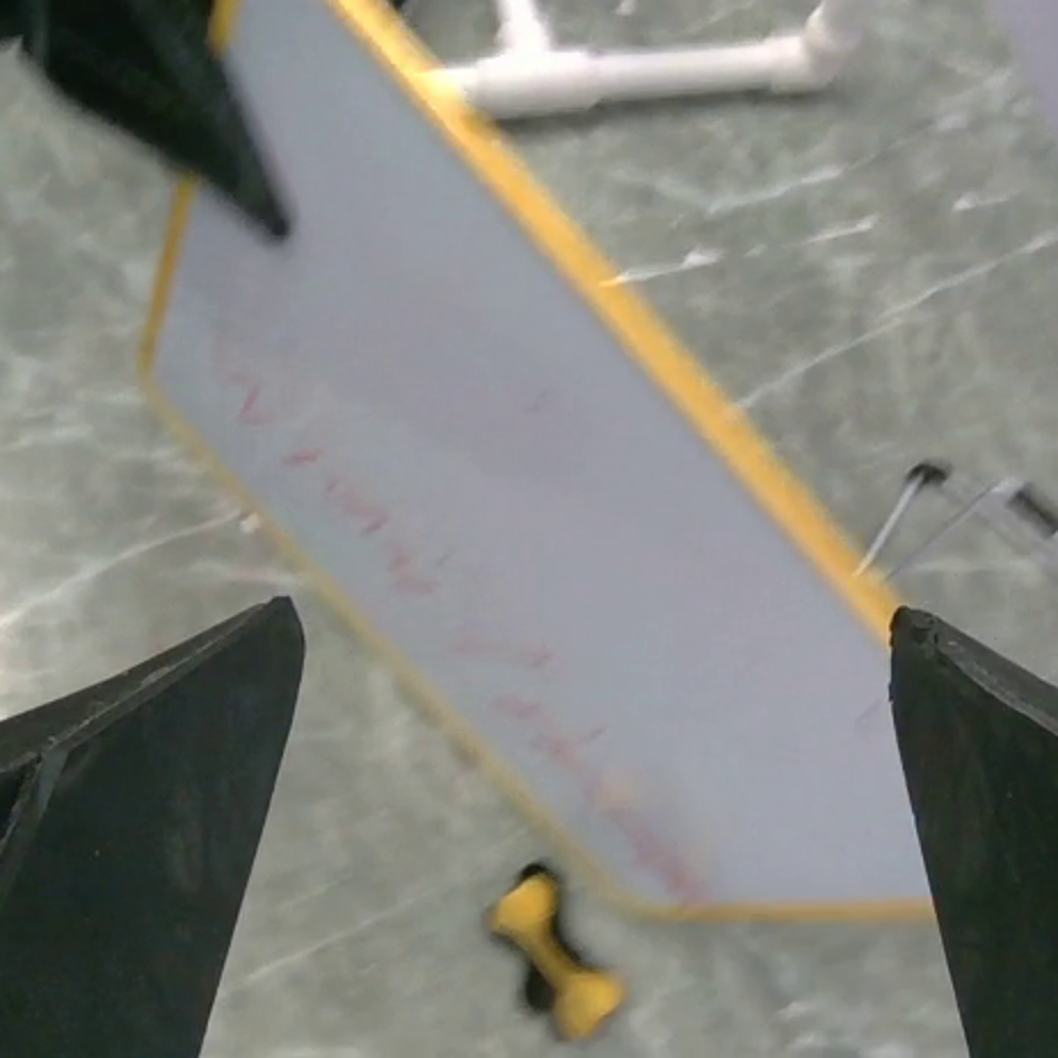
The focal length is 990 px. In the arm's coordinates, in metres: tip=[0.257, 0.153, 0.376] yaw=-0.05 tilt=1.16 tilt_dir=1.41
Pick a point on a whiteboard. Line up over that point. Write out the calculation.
Whiteboard: pixel (478, 442)
Going straight down, the gripper lands at: (447, 738)
Gap right in the image: about -0.006 m, ignoring height (the point only appears right of the landing spot because of the viewpoint)
Gap up in the image: about 0.086 m
Image right, in the arm's axes = (cos(yaw), sin(yaw)) = (cos(-0.05), sin(-0.05)) = (0.999, -0.050)
Image up, in the arm's axes = (-sin(yaw), cos(yaw)) = (0.050, 0.999)
Move = gap right * image right + gap up * image up = -0.006 * (0.999, -0.050) + 0.086 * (0.050, 0.999) = (-0.002, 0.086) m
Goal = tip + move = (0.257, 0.153) + (-0.002, 0.086) = (0.255, 0.239) m
Length of the move = sqrt((-0.002)^2 + 0.086^2) = 0.086 m
Lined up before the move (within 0.02 m)? 0.086 >= 0.02, so no
